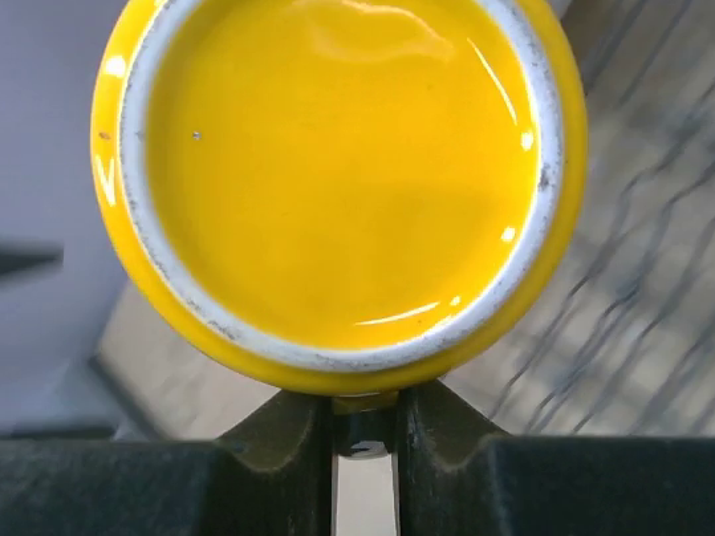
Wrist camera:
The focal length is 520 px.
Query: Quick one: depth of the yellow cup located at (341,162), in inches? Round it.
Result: Approx. 4 inches
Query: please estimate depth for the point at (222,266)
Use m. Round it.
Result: Approx. 0.09 meters
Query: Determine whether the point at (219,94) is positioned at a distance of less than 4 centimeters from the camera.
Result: No
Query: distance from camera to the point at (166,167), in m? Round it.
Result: Approx. 0.09 meters
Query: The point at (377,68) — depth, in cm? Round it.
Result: Approx. 9 centimeters
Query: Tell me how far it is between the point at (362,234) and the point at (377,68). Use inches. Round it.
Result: Approx. 1 inch
